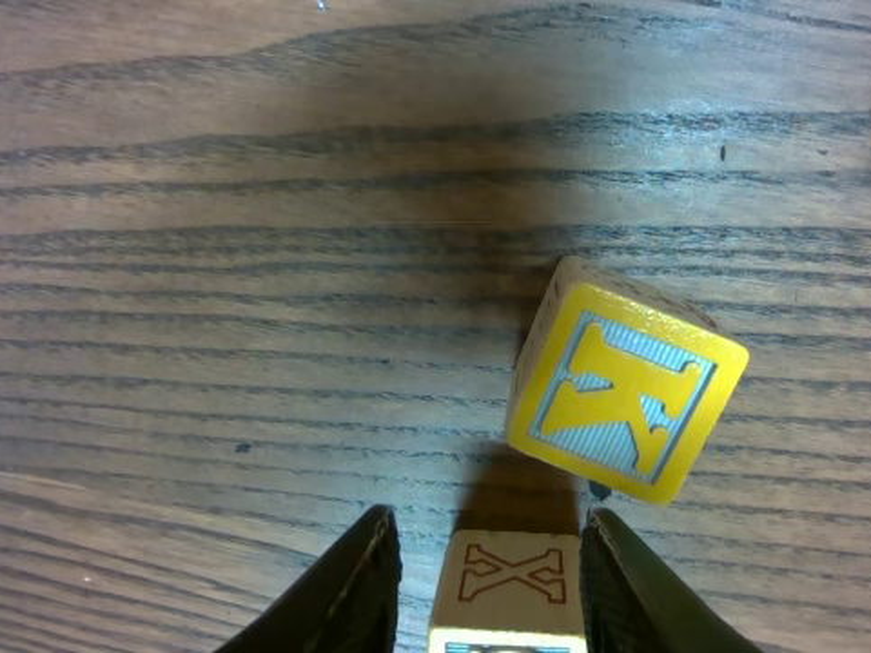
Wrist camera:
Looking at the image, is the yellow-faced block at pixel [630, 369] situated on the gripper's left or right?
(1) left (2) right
2
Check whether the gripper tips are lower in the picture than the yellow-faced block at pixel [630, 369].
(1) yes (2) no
1
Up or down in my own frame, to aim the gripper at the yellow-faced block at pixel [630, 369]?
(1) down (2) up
2
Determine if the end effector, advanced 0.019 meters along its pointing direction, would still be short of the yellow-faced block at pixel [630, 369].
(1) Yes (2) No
2
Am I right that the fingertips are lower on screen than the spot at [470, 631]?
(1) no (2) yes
1
